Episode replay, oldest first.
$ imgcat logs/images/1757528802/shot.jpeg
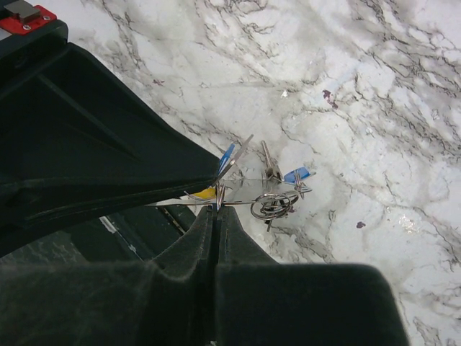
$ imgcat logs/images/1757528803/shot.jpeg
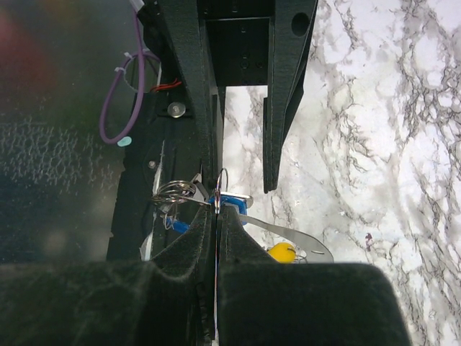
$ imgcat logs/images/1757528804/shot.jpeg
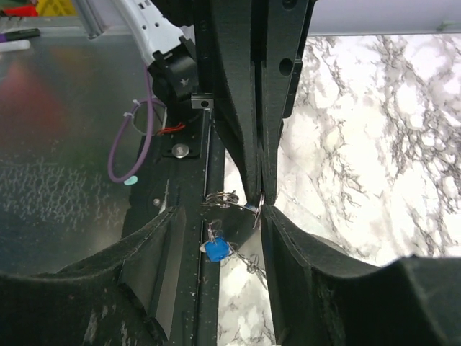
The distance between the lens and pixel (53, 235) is forty-four centimetres.
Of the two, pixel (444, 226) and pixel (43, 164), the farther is pixel (43, 164).
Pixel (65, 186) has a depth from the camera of forty-eight centimetres.
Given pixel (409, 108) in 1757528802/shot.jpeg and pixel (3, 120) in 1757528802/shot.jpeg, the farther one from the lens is pixel (409, 108) in 1757528802/shot.jpeg.
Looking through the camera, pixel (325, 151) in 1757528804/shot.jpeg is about forty-nine centimetres away.
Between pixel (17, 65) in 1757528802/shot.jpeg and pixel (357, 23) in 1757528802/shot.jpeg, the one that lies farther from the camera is pixel (357, 23) in 1757528802/shot.jpeg.
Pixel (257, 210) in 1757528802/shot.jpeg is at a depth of thirty-three centimetres.
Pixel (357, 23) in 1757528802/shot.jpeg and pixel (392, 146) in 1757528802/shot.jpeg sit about fourteen centimetres from each other.
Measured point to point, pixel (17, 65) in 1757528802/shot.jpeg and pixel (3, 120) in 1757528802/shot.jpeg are two centimetres apart.
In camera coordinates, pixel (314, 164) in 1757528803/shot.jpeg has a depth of forty-three centimetres.
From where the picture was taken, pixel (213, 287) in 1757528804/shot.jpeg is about forty centimetres away.
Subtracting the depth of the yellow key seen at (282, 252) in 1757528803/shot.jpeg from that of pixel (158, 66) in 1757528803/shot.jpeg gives thirteen centimetres.
